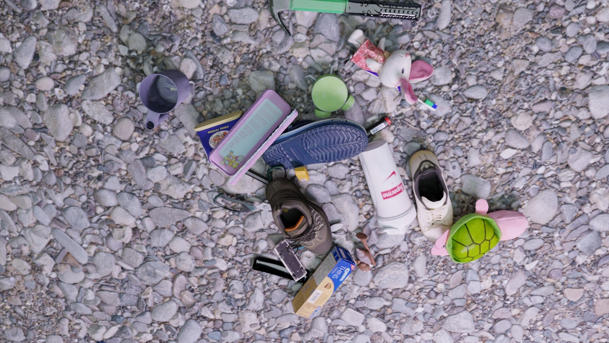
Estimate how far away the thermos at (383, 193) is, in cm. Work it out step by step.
Edges: (371, 141), (402, 234)
Real span across the line of sight ≈ 22.8 cm
Span in pixels = √((402 − 371)² + (234 − 141)²) = 98 px
Focal length ≈ 440 px
Depth = focal length × real span ÷ span in pixels = 440 × 22.8 ÷ 98 = 102.4 cm
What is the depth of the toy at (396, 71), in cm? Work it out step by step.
Edges: (350, 35), (427, 79)
Real span across the line of sight ≈ 18.8 cm
Span in pixels = √((427 − 350)² + (79 − 35)²) = 89 px
Depth = focal length × real span ÷ span in pixels = 440 × 18.8 ÷ 89 = 92.9 cm
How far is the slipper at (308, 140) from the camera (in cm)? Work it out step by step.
Edges: (261, 156), (368, 139)
Real span across the line of sight ≈ 24.3 cm
Span in pixels = √((368 − 261)² + (156 − 139)²) = 108 px
Depth = focal length × real span ÷ span in pixels = 440 × 24.3 ÷ 108 = 99.0 cm
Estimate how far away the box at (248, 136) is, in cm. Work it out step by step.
Edges: (283, 99), (220, 169)
Real span across the line of sight ≈ 20.3 cm
Span in pixels = √((283 − 220)² + (169 − 99)²) = 94 px
Depth = focal length × real span ÷ span in pixels = 440 × 20.3 ÷ 94 = 95.0 cm
